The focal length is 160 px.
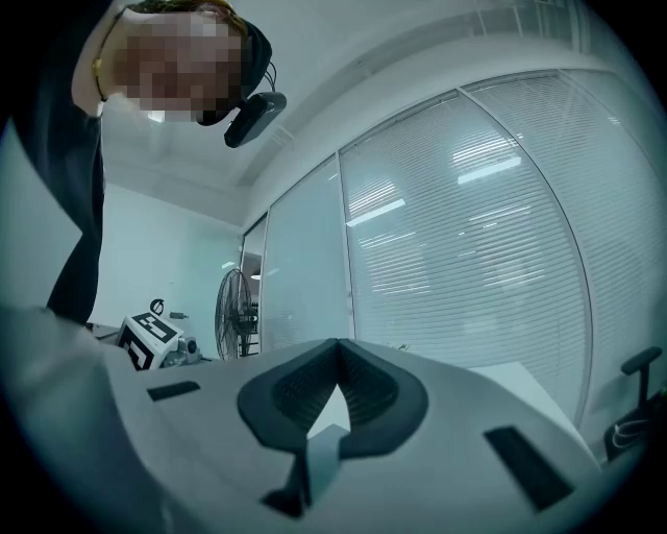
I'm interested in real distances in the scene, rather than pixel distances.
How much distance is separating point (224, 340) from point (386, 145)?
6.415ft

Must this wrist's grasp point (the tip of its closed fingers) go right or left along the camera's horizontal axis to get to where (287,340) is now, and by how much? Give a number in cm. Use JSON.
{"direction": "left", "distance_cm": 38.9}

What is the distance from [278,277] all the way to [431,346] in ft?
4.091

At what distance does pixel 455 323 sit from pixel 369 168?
40.50 inches

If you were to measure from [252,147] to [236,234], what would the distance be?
1.385 meters

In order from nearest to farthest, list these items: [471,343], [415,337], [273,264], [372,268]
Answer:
[471,343] < [415,337] < [372,268] < [273,264]

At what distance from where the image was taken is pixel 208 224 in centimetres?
199.2

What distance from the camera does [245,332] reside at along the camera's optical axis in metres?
1.043

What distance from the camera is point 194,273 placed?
5.526ft

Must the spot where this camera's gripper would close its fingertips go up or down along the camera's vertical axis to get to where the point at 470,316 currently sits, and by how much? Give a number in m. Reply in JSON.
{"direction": "down", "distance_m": 0.149}

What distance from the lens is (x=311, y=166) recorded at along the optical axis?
1386 mm

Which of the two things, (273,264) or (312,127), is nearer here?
(273,264)

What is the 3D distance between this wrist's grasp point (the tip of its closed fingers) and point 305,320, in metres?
1.023

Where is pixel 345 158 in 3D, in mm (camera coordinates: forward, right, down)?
(1147, 68, -875)

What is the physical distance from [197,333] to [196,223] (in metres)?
1.551

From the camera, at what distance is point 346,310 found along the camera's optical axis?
859 millimetres

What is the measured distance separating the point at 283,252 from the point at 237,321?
0.700 meters

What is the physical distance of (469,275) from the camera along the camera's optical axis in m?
0.521

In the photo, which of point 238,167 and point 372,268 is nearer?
point 372,268

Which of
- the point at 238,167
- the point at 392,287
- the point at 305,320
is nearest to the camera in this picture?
the point at 392,287

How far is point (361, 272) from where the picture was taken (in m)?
0.855

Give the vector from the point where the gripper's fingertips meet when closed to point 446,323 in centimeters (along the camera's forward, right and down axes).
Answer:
(43.7, 45.2, 18.8)

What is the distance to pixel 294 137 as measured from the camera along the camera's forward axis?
1902 mm

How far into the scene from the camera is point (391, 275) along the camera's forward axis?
74.5cm

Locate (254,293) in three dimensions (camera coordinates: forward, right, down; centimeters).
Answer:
(166.3, -94.1, 33.1)

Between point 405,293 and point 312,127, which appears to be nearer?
point 405,293

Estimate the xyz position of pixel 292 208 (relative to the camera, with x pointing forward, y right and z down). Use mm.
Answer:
(1459, -439, -554)
